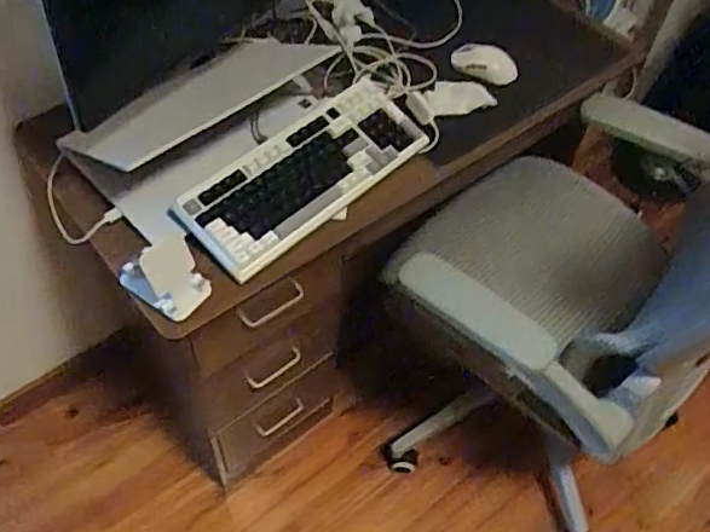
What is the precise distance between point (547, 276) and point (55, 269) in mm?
972

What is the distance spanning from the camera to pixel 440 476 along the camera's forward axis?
143.3 centimetres

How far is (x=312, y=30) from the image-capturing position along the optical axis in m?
1.15

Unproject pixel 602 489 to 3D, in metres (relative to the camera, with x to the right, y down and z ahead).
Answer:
(0.526, 0.473, 1.449)

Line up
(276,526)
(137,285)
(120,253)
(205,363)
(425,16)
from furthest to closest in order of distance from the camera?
(276,526) > (425,16) > (205,363) > (120,253) > (137,285)

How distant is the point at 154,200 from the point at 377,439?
0.72 metres

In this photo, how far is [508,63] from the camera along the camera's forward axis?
114.5cm

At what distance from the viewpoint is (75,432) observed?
148.6 centimetres

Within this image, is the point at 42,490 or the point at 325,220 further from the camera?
the point at 42,490

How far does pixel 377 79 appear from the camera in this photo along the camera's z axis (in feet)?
3.62

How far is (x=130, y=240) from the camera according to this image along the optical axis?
96.9 cm

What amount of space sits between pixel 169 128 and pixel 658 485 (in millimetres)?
1226

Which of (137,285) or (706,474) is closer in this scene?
(137,285)

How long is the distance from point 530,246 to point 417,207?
1.266ft

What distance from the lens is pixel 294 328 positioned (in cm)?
113.1

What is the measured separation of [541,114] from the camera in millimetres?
1121

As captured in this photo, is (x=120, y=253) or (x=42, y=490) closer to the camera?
(x=120, y=253)

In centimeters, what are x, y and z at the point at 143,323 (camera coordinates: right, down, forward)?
(-46.5, 12.6, 150.3)

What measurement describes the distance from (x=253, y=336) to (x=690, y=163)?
82.0 cm

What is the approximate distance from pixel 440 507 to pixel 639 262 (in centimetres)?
63.9

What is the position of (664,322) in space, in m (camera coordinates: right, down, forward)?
(0.417, 0.076, 0.921)

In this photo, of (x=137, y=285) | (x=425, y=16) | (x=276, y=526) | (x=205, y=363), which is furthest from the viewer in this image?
(x=276, y=526)

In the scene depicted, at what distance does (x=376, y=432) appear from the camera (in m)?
1.47
